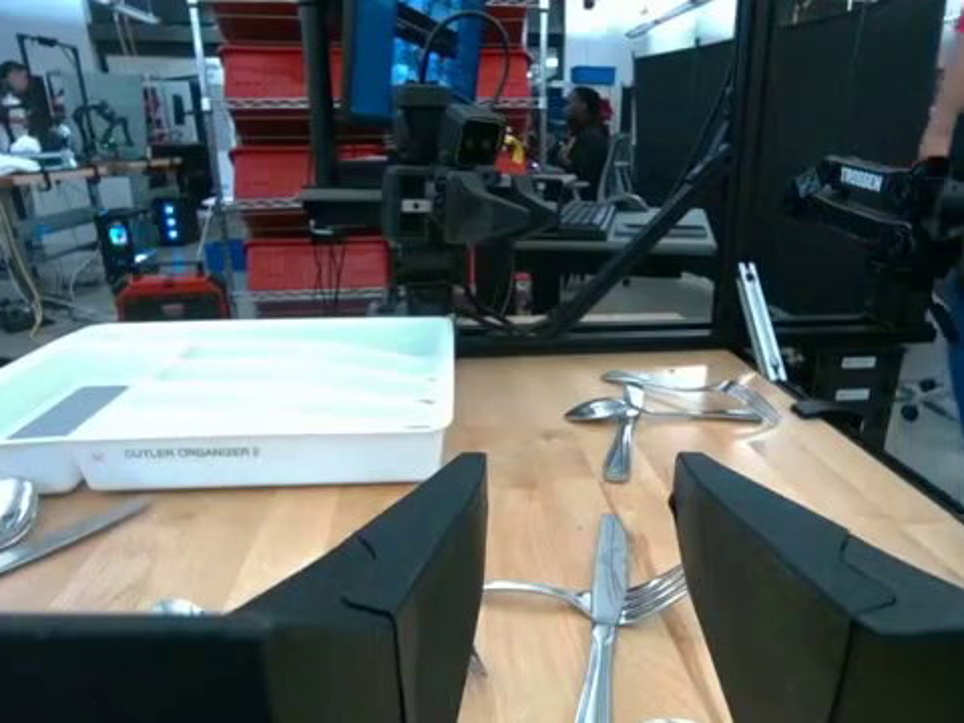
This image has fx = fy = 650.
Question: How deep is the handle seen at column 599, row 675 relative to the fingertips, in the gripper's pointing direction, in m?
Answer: 0.142 m.

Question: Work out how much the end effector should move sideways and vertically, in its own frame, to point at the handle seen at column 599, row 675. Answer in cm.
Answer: 2.2 cm to the right; 18.6 cm down.

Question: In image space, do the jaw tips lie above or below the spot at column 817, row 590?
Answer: Above.

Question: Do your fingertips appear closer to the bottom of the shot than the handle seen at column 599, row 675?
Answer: No.

